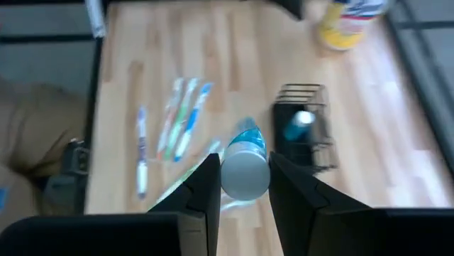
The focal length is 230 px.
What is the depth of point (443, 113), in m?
0.539
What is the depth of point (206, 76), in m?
0.535
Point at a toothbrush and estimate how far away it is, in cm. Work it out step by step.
Location: (193, 82)
Edge pixels: (165, 158), (194, 78)
Size in the image = sqrt((194 - 165)^2 + (158 - 78)^2) = 85 px
Actual size ≈ 19.0 cm
Depth = focal length * actual size / size in the image = 230 * 19.0 / 85 = 51.4 cm
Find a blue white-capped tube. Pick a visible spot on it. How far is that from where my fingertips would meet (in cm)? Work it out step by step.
Where the fingertips would meet: pixel (247, 165), depth ≈ 10.9 cm
Blue white-capped tube: pixel (303, 119), depth ≈ 40.4 cm
Ahead = object depth - fingertip depth = 40.4 - 10.9 = 29.5 cm
Right of the fingertips ≈ 12.5 cm
Down from the fingertips ≈ -2.9 cm
Distance = sqrt(ahead^2 + right^2 + down^2) = sqrt(29.5^2 + 12.5^2 + (-2.9)^2) = 32.2 cm
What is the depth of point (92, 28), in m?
0.564
